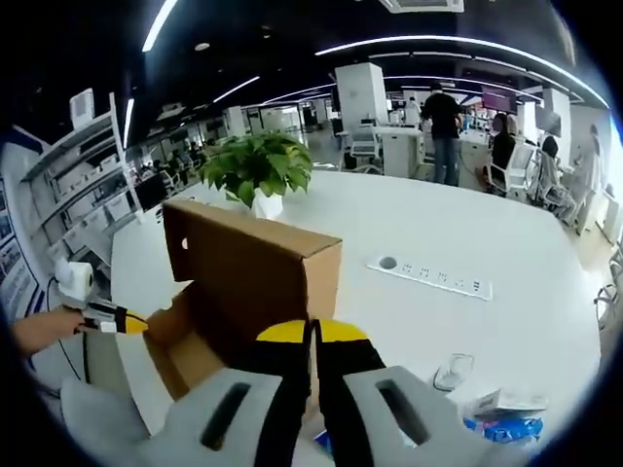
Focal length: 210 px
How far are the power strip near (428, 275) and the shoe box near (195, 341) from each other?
about 0.49 m

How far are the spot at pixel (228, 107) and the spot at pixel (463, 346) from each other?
about 7.20 m

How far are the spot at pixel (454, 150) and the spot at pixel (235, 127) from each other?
about 5.99 m

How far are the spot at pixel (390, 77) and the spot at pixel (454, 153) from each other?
about 4.33 m

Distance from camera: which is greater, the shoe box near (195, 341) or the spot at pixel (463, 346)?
the shoe box near (195, 341)

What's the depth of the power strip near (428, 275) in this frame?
about 0.37 m

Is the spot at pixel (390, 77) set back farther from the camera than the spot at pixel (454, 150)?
yes

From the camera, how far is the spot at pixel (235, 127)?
about 5.60 m

